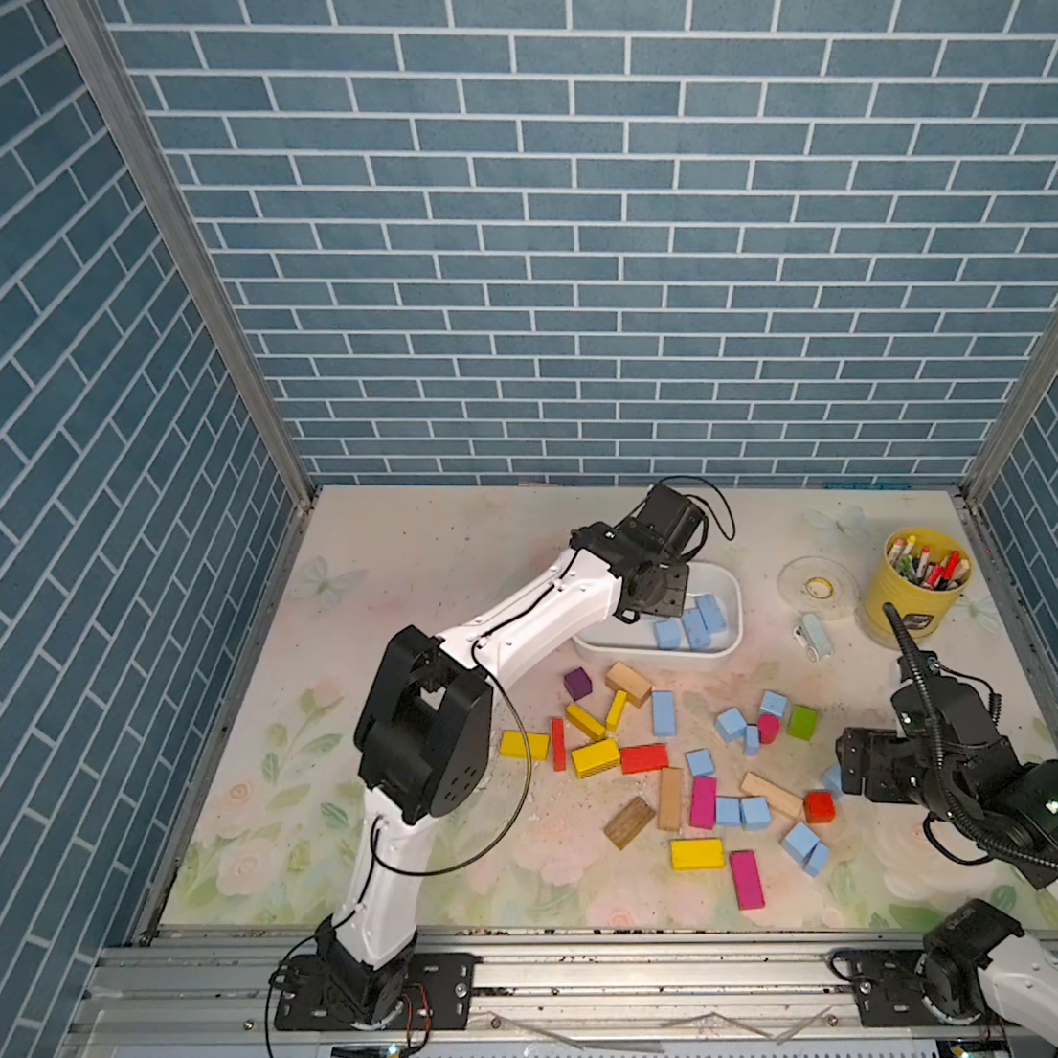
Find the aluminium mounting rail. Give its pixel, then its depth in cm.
(138, 990), 76.7 cm
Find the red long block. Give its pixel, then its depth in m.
(635, 759), 0.916 m
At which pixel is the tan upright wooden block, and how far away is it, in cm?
(670, 793), 88.8 cm
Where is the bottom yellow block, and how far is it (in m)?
(686, 854), 0.842 m
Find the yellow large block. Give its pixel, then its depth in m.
(591, 759), 0.898 m
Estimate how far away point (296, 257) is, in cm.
94.6
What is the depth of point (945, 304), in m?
1.00
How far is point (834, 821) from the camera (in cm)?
87.1
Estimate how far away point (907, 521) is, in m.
1.23
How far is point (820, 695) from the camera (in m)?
0.98
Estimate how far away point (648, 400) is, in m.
1.13
